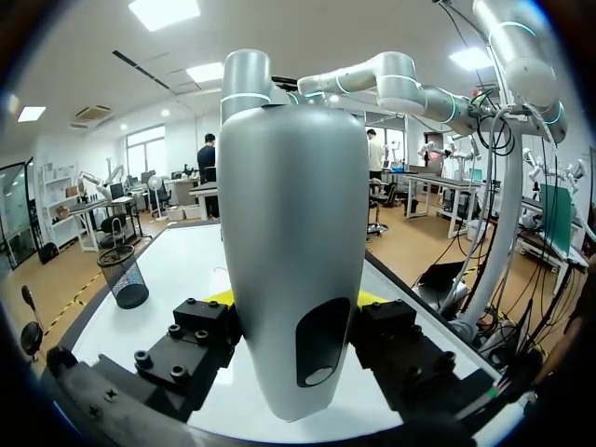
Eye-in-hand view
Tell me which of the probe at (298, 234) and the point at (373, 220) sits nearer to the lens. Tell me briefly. The probe at (298, 234), by the look of it.
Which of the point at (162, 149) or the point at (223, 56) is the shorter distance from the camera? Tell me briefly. I'd say the point at (223, 56).
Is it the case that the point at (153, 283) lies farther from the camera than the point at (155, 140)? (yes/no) No.
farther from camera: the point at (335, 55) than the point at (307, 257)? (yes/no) Yes.
